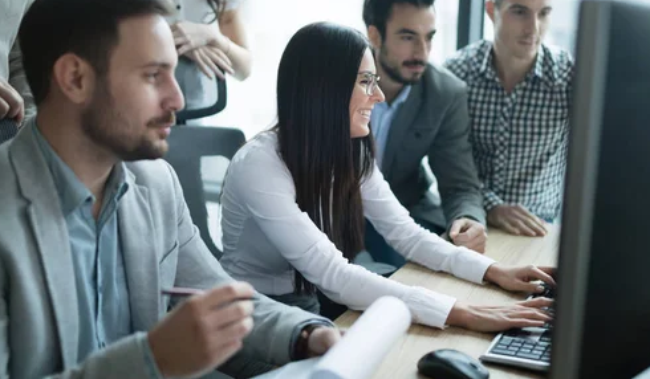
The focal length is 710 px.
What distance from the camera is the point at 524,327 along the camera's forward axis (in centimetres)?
121

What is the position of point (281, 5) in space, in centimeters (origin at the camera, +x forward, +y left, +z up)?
(308, 19, 79)

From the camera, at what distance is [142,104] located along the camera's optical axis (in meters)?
1.02

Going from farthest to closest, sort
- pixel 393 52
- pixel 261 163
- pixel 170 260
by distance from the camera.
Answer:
pixel 393 52 → pixel 261 163 → pixel 170 260

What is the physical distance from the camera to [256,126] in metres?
3.30

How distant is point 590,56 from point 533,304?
2.55 feet

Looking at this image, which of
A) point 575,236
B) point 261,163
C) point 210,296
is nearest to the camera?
point 575,236

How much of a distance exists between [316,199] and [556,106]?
106cm

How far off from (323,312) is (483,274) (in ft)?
1.39

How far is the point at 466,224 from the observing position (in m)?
1.83

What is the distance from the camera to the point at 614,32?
608 millimetres

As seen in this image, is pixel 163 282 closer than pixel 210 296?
No

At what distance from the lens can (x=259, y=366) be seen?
1.23 metres

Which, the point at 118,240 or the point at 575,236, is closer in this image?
the point at 575,236

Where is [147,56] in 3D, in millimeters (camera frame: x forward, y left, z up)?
(1023, 253, 190)

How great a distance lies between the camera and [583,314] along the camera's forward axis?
0.65 meters

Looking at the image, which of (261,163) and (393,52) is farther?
(393,52)

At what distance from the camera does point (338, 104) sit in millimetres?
1535

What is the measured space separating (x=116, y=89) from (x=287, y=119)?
1.91 ft

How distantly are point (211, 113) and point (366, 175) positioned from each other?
1.54 feet

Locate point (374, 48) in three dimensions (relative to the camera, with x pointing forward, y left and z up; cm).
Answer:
(224, -16, 45)

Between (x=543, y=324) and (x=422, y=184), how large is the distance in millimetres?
1196

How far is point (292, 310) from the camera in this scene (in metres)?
1.16
